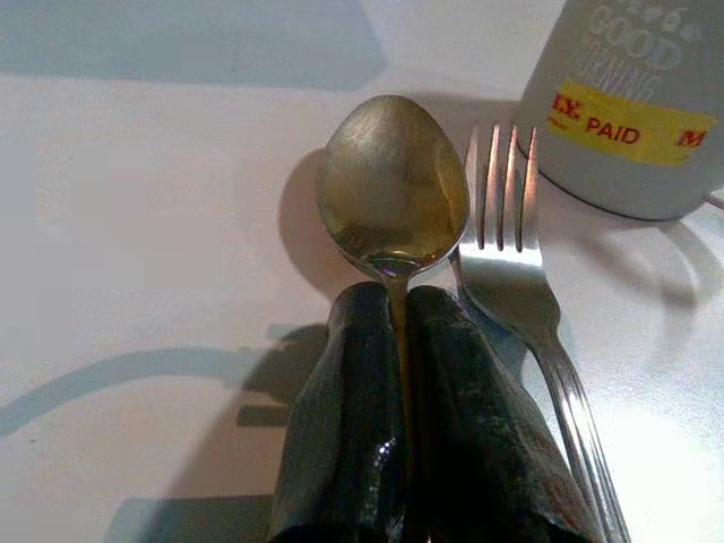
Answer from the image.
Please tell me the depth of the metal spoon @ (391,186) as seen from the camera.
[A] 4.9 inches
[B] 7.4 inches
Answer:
[A]
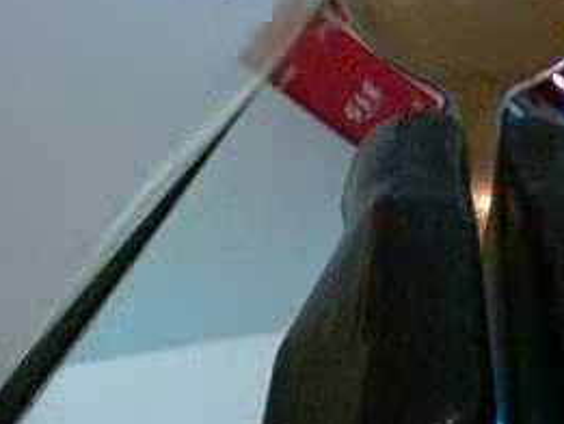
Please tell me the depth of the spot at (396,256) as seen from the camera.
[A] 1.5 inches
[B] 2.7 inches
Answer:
[B]
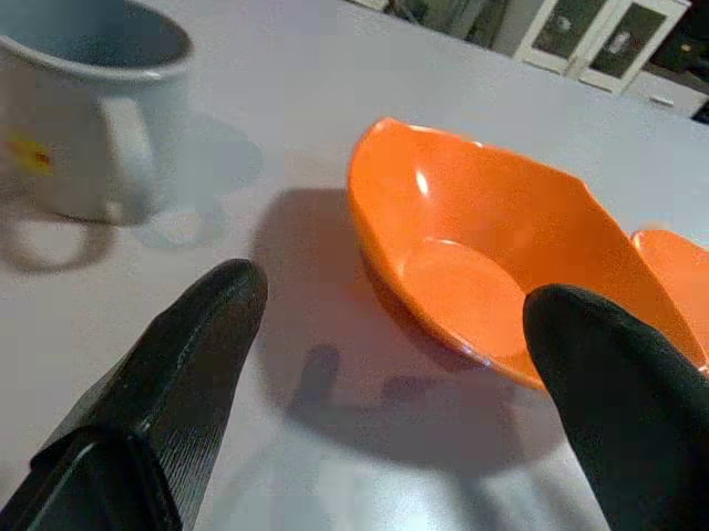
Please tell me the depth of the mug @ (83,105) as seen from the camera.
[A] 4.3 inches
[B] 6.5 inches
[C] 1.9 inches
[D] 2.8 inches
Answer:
[B]
